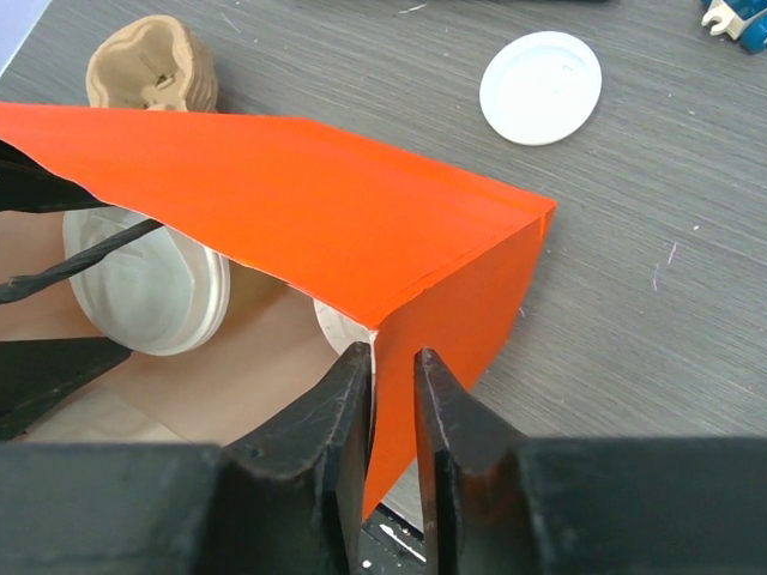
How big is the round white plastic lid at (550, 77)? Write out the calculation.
Real size ~ 9.0 cm
Edge pixels: (497, 131), (585, 43)
Size in the image = sqrt((585 - 497)**2 + (131 - 43)**2) = 124 px
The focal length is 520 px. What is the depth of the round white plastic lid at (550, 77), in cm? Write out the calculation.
Distance from the camera = focal length * real size / size in the image = 520 * 9.0 / 124 = 37.7 cm
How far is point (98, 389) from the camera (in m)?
0.249
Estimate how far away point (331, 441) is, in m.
0.081
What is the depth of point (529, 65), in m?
0.410
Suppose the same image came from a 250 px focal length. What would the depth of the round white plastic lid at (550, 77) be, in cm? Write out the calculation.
Distance from the camera = focal length * real size / size in the image = 250 * 9.0 / 124 = 18.1 cm
